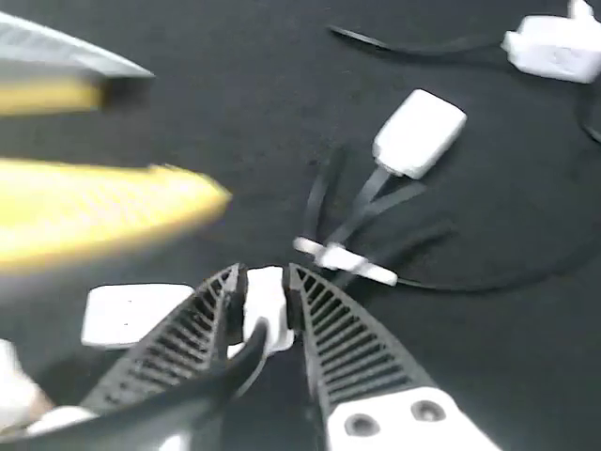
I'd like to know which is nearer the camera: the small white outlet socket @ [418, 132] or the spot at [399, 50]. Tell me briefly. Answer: The small white outlet socket @ [418, 132], by the look of it.
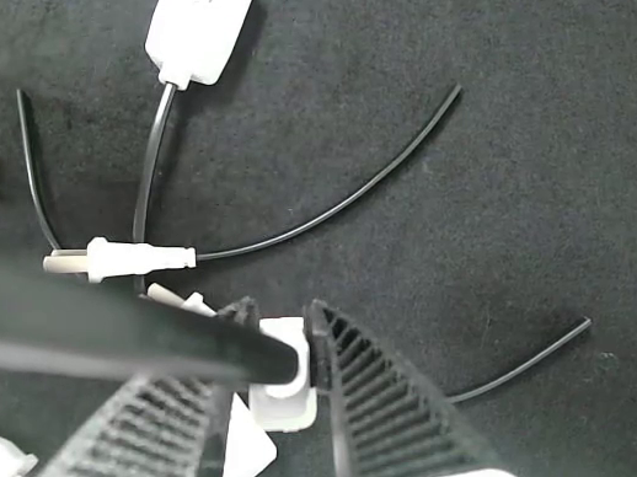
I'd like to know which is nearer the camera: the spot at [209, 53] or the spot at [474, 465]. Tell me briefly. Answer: The spot at [474, 465], by the look of it.
